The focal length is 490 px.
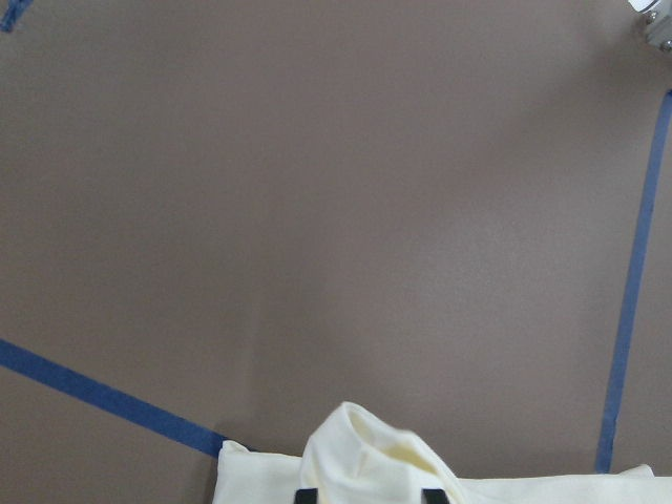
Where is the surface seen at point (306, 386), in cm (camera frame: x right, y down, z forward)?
(-1.5, 6.6, 24.3)

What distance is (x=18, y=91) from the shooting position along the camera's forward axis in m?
0.25

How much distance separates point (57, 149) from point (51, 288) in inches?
2.85

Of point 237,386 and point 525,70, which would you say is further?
point 525,70

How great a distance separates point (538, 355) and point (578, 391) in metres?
0.03

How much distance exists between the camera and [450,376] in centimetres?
26.3

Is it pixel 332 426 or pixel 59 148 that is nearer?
pixel 332 426

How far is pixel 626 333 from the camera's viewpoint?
0.30 m

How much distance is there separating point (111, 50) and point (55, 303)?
0.469ft

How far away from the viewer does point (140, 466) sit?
217 mm

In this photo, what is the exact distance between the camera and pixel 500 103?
324mm

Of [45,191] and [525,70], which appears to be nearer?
[45,191]

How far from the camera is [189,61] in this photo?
28.0 cm

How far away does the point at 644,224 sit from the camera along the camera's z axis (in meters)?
0.33

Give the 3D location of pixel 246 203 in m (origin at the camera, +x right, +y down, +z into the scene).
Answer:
(-0.049, -0.028, 0.264)

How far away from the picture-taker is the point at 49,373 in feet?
0.72

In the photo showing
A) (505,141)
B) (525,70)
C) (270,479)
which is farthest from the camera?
(525,70)

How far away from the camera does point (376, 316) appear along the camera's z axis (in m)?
0.26

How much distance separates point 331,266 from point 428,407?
9.0 cm

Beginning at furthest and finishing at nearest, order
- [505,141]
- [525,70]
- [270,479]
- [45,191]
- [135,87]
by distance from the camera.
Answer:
[525,70] → [505,141] → [135,87] → [45,191] → [270,479]

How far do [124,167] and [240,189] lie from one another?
6.0cm

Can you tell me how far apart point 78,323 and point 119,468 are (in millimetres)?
68

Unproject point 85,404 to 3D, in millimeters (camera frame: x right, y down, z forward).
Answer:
(-113, 67, 219)
